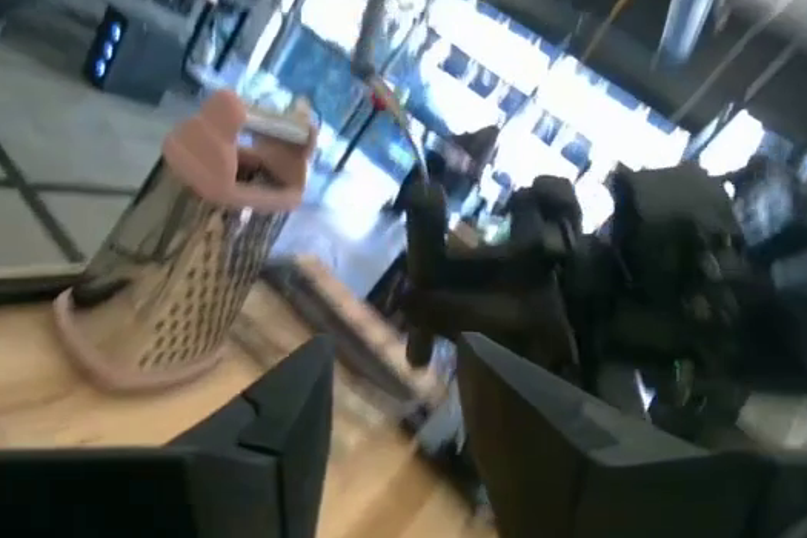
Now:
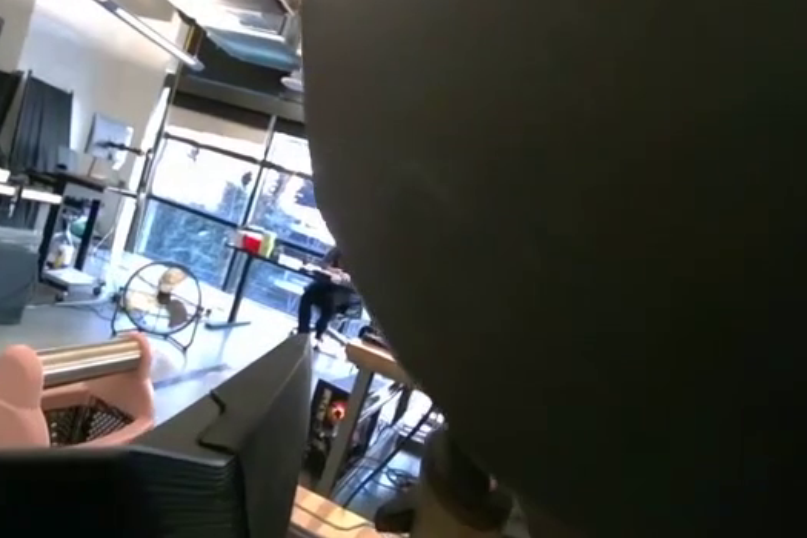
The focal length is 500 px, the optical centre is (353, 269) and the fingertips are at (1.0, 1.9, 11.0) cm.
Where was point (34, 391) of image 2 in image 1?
[235, 130]
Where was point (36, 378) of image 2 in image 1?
[240, 119]
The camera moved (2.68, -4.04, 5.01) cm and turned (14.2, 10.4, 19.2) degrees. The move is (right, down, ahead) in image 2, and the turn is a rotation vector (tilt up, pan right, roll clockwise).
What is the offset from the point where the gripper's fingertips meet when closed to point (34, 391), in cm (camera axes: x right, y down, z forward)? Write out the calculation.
In image 1: (235, 130)
Lens distortion: small
Without the rotation = (235, 130) rotated by (-14.2, -10.4, -19.2) degrees = (119, 314)
Shift in x = 119 - 34 = 85 px
Pixels from centre = 119 - 353 = -234 px
Depth = (focal length · move right - pixels from centre · move ahead) / shift = (500 · 2.68 - (-234) · 5.01) / 85 = (1340 - (-1172.34)) / 85 = 2512.34 / 85 = 29.6 cm
Right of the camera ≈ -19.2 cm
Down from the camera ≈ 7.3 cm
From the fingertips = (right, down, depth) - fingertips = (-19.2, 7.3, 29.6) - (1.0, 1.9, 11.0) = (-20.2, 5.4, 18.6) cm
Would closing now pinch that exact spot? no
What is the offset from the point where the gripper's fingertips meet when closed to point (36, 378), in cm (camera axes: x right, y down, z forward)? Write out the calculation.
In image 1: (240, 119)
Lens distortion: small
Without the rotation = (240, 119) rotated by (-14.2, -10.4, -19.2) degrees = (121, 302)
Shift in x = 121 - 36 = 85 px
Pixels from centre = 121 - 353 = -232 px
Depth = (focal length · move right - pixels from centre · move ahead) / shift = (500 · 2.68 - (-232) · 5.01) / 85 = (1340 - (-1162.32)) / 85 = 2502.32 / 85 = 29.4 cm
Right of the camera ≈ -18.9 cm
Down from the camera ≈ 6.5 cm
From the fingertips = (right, down, depth) - fingertips = (-18.9, 6.5, 29.4) - (1.0, 1.9, 11.0) = (-19.9, 4.6, 18.4) cm
Would closing now pinch that exact spot? no
